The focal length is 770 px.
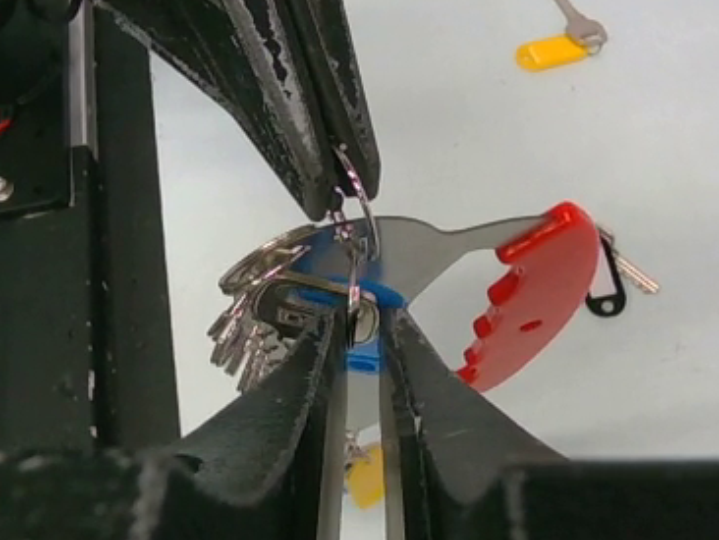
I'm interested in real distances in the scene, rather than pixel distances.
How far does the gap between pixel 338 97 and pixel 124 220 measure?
0.340 m

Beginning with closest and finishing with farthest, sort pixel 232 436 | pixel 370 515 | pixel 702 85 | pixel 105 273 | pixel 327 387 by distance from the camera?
pixel 232 436 < pixel 327 387 < pixel 370 515 < pixel 105 273 < pixel 702 85

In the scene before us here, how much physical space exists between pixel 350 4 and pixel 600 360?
279 mm

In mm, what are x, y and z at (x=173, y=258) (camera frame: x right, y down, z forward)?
(-103, -7, 428)

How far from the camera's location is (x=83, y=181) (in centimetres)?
44.5

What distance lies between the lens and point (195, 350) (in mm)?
404

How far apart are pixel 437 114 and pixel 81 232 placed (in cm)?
21.7

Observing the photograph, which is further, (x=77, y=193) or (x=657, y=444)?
(x=77, y=193)

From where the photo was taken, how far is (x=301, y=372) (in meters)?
0.108

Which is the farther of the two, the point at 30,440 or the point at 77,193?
the point at 77,193

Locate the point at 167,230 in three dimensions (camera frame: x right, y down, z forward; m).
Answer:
(-0.108, -0.022, 0.435)

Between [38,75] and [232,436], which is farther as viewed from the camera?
[38,75]

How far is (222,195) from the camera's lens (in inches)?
17.45

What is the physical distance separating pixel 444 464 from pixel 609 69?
1.458 feet

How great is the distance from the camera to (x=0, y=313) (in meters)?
0.410

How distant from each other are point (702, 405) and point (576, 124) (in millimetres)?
175

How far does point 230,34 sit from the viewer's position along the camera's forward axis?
126 mm

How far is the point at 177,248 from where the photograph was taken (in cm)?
43.1

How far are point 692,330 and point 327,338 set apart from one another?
32.5 cm

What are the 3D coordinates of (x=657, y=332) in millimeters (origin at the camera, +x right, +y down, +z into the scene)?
(153, 32, 396)

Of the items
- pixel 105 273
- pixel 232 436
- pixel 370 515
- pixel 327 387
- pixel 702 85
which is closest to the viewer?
pixel 232 436

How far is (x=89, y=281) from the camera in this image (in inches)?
16.44

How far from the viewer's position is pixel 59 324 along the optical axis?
407 millimetres
